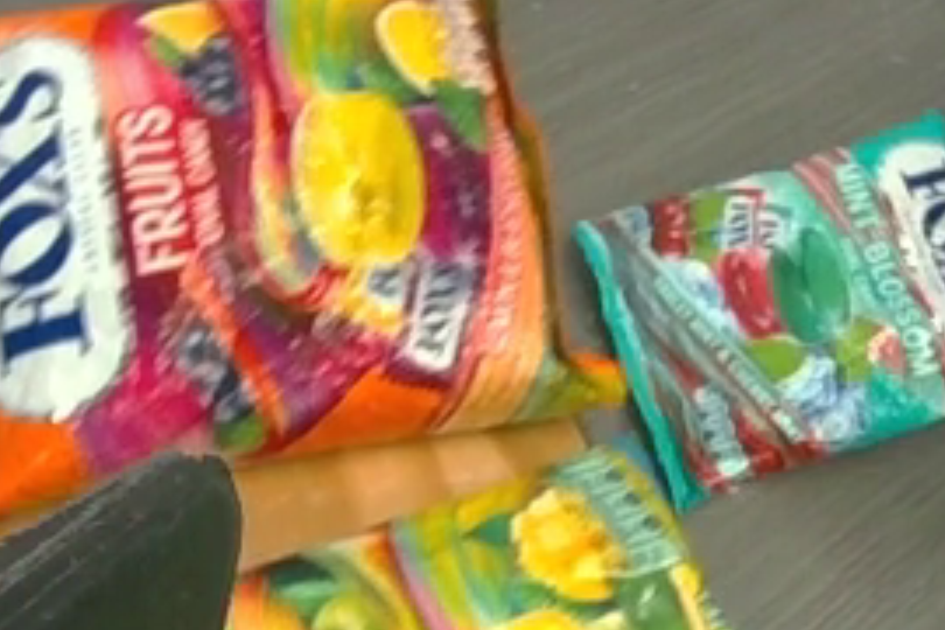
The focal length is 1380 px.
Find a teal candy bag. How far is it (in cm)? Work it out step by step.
Pixel: (799, 320)
Edges: (772, 173), (859, 446)
Span in the image = sqrt((859 - 772)^2 + (446 - 173)^2) = 287 px
Physical span ≈ 11.6 cm
Depth = focal length * physical span / span in the image = 1380 * 11.6 / 287 = 55.8 cm
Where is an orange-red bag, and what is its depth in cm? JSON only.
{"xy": [239, 218], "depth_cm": 30.7}
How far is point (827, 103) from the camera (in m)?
0.66
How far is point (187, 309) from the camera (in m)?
0.30
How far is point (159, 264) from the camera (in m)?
0.30
